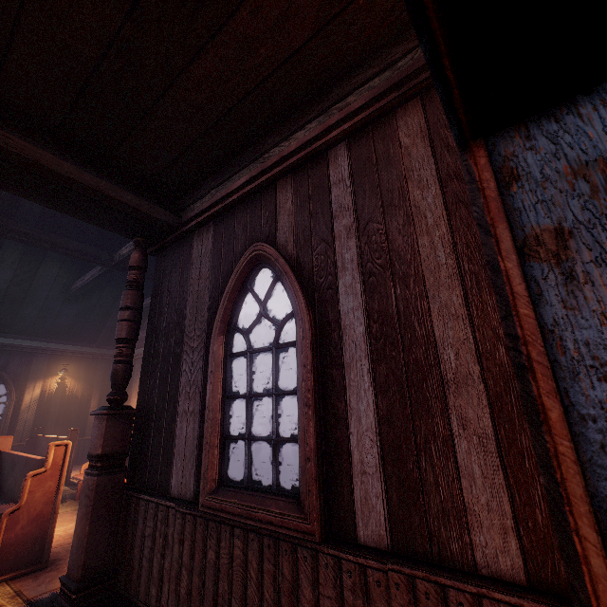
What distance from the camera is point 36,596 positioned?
2912mm

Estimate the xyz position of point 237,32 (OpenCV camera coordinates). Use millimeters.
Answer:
(-502, -2063, 2312)

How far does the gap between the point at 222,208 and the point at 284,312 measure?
3.06 m

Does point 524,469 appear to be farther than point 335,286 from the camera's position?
No

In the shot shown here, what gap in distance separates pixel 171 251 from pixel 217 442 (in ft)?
8.56

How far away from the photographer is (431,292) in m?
1.83

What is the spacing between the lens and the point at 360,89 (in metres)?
2.50

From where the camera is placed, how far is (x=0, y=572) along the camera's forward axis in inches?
124

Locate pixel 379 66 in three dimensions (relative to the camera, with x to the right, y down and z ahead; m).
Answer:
(0.61, -1.89, 2.43)

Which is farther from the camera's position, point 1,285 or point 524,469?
point 1,285

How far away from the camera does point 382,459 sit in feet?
5.82

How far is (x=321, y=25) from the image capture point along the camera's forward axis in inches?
90.0

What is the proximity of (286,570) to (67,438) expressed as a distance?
845 cm

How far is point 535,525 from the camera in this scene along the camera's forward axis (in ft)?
4.33

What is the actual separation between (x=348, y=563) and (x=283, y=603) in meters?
0.58

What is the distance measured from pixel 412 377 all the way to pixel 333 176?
1.73 meters

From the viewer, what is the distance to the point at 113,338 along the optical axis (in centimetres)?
1245

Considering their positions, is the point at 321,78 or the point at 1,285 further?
the point at 1,285

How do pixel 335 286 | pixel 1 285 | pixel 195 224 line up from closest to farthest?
1. pixel 335 286
2. pixel 195 224
3. pixel 1 285

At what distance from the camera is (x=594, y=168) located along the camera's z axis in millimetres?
563

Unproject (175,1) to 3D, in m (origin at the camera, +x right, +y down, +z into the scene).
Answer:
(-0.89, -2.12, 2.12)

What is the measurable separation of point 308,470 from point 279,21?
126 inches

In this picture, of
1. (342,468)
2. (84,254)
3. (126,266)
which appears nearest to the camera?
(342,468)
